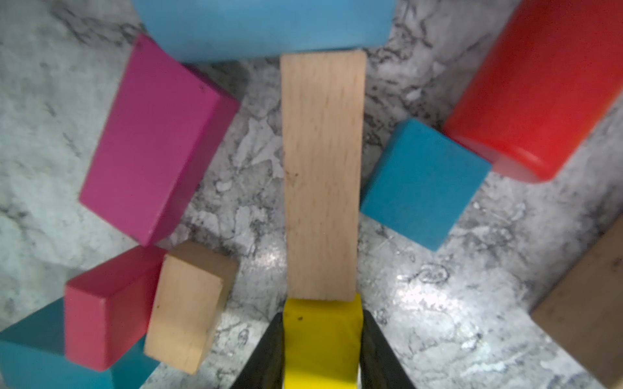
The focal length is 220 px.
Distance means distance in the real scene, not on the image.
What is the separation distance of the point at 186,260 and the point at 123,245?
0.132ft

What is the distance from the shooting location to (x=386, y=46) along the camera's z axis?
66mm

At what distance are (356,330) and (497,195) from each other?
66mm

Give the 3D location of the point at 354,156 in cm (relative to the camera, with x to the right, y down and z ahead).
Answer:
(1.0, -1.1, 6.2)

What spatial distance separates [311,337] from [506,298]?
0.076 metres

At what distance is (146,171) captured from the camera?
0.068 meters

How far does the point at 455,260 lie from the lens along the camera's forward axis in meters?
0.082

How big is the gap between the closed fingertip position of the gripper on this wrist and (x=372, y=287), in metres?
0.029

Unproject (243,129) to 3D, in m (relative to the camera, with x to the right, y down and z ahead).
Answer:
(-0.026, -0.023, 0.077)

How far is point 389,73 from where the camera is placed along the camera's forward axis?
6.8 cm

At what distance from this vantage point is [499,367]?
92 mm

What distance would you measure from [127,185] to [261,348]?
6.6 cm

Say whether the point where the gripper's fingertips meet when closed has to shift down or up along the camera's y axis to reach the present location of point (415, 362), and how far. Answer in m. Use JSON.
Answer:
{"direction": "down", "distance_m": 0.017}

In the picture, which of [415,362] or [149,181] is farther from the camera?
[415,362]

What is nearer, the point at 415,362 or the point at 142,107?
the point at 142,107

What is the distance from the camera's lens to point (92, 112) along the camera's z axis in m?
0.081

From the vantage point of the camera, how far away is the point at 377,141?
7.4cm

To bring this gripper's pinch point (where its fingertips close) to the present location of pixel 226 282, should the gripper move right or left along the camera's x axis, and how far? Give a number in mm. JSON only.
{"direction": "left", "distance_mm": 35}

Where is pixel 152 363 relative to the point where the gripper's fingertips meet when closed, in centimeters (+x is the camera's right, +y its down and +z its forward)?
(-7.5, 2.0, 0.3)

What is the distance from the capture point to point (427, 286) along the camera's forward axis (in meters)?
0.085

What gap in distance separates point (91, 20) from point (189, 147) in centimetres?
5.5

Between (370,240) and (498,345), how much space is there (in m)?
0.069

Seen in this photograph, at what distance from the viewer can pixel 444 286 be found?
0.278ft

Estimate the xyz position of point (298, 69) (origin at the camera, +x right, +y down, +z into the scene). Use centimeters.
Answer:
(-0.5, -3.2, 5.7)
